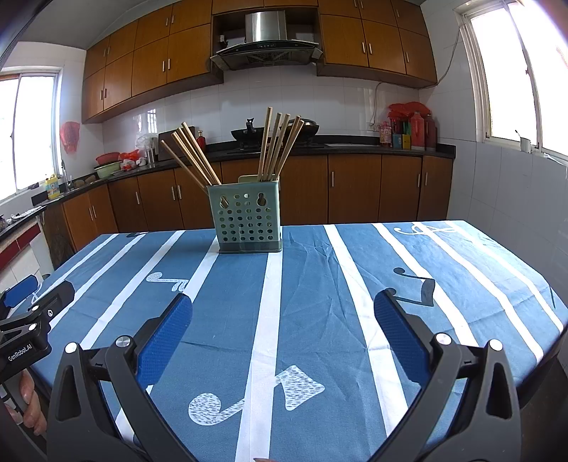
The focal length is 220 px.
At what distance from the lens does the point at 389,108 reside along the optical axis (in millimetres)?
1763

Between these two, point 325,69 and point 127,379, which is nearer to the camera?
point 127,379

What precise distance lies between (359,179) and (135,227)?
1931 millimetres

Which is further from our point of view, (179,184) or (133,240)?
(179,184)

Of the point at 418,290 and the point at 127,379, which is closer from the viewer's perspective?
the point at 127,379

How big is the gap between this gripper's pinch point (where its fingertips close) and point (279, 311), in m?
0.173

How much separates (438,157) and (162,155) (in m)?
2.572

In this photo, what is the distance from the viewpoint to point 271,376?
0.192m

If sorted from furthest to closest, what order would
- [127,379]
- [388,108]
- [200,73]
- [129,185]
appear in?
[388,108] → [129,185] → [200,73] → [127,379]

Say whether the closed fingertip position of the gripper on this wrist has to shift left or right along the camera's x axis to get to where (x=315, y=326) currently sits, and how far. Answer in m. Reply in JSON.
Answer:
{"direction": "right", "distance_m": 0.039}

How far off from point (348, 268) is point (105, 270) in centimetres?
52.2

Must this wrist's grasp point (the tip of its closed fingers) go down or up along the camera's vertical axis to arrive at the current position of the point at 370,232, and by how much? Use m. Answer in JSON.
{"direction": "up", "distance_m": 0.032}

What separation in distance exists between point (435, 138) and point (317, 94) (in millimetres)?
1190

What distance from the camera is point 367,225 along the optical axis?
1.786 ft

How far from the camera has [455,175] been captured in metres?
1.424

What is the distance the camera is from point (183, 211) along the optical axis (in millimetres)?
1605

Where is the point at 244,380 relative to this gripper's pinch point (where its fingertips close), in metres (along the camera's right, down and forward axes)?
(-0.042, 0.118, 0.058)

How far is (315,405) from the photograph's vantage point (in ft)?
0.517

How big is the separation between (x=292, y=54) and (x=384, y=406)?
6.742 ft

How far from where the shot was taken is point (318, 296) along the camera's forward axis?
308 millimetres

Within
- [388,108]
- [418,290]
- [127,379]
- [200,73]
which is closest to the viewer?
[127,379]

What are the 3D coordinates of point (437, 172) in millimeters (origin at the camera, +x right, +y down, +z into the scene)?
(1287, -489, 1466)

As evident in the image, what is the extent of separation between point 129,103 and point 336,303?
8.014 ft

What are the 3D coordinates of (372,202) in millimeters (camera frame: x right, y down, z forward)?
(685, -223, 1591)

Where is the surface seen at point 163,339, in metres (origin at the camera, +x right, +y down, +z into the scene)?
(-0.053, 0.048, 0.077)

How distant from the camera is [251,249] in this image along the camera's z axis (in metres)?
0.440

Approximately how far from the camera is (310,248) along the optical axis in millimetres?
448
